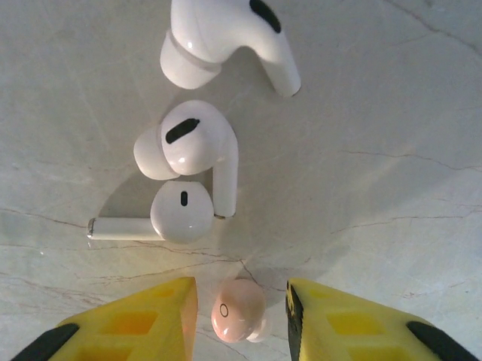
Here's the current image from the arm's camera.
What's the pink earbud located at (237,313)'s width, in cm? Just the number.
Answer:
1.8
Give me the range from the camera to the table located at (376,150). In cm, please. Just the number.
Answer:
8.5
